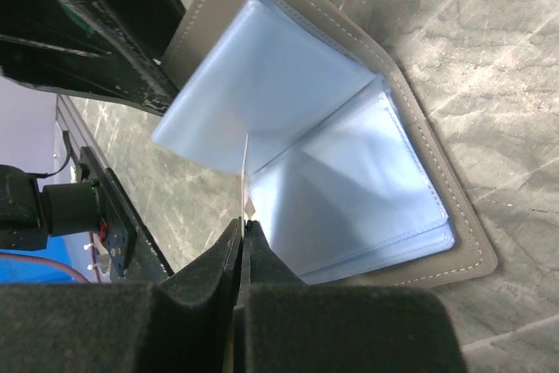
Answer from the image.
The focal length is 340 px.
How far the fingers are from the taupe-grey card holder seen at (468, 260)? 87 mm.
